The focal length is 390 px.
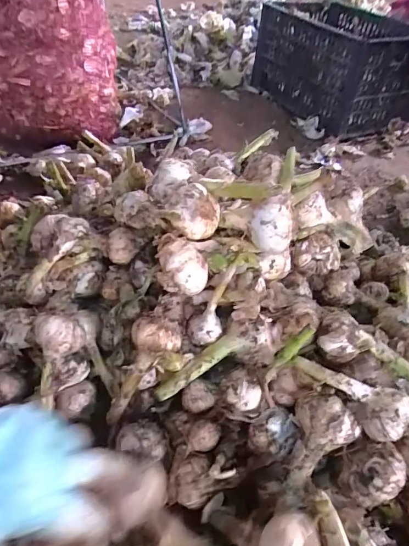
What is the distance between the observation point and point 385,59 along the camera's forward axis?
935mm

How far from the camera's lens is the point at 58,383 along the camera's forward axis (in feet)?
1.308

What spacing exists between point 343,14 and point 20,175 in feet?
3.540

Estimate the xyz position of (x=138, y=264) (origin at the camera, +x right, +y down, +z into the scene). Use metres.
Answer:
(-0.073, -0.008, 0.431)

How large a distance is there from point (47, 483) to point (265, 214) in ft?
0.897

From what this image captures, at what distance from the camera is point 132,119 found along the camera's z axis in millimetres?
992

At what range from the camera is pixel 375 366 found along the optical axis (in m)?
0.358

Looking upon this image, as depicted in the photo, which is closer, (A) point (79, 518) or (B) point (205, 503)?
(A) point (79, 518)

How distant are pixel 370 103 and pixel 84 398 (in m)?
0.996

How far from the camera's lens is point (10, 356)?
16.84 inches

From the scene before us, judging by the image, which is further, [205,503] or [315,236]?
[315,236]

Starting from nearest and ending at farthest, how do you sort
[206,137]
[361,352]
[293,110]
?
[361,352] < [206,137] < [293,110]

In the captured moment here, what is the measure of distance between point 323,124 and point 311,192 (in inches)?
27.34

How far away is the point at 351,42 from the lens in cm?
93.7

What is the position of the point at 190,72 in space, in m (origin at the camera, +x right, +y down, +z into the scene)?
(-0.044, -0.627, 1.257)

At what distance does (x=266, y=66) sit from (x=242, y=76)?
10.9 cm

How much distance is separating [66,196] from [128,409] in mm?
355

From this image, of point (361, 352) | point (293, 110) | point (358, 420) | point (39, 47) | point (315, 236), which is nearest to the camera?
point (358, 420)

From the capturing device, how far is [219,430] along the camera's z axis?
372 mm

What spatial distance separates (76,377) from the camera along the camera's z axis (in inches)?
15.99

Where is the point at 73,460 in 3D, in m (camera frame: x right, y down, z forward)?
(-0.084, 0.120, 0.246)

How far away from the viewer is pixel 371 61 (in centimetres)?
91.9

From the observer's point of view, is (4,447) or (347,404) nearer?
(4,447)
